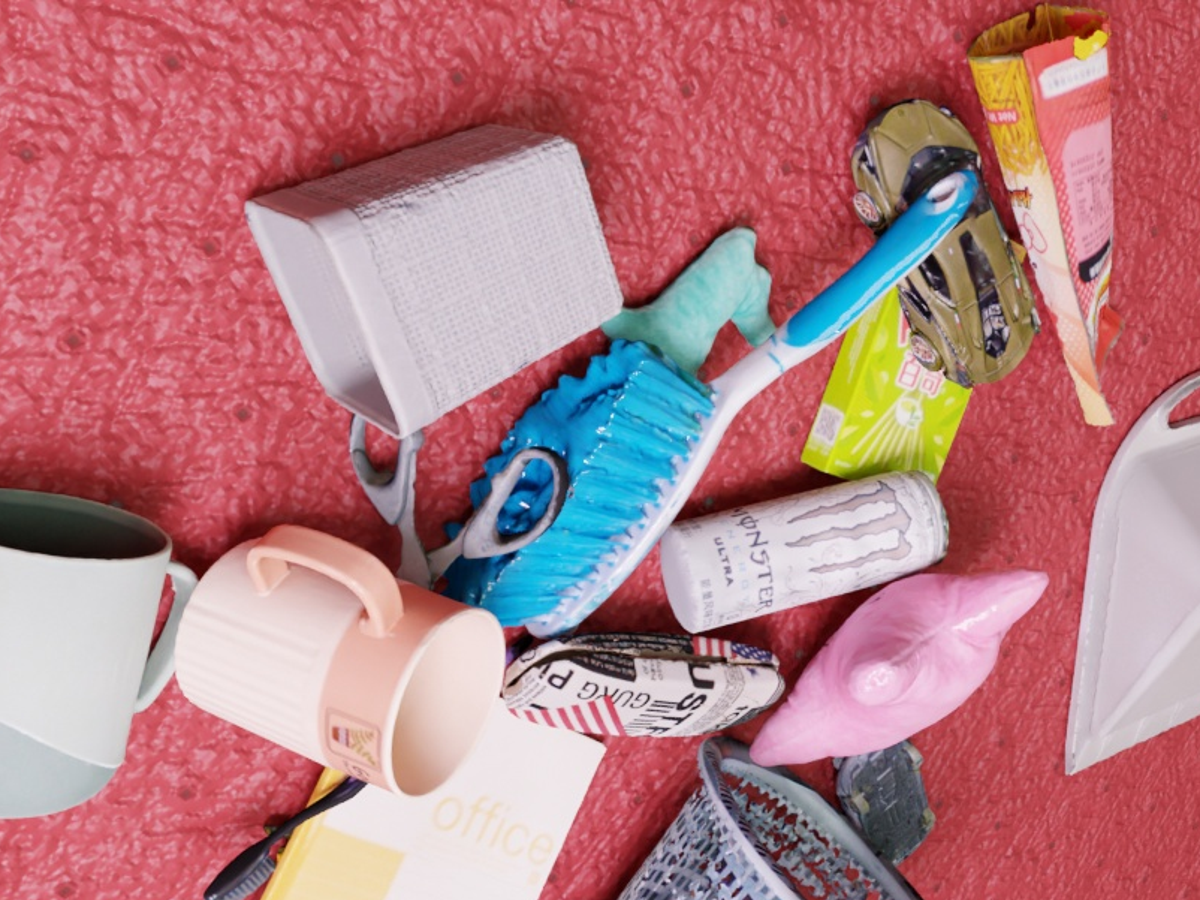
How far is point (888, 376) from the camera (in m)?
0.752
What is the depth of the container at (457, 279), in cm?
56.2
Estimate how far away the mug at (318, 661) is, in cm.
55.9
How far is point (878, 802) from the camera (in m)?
0.851
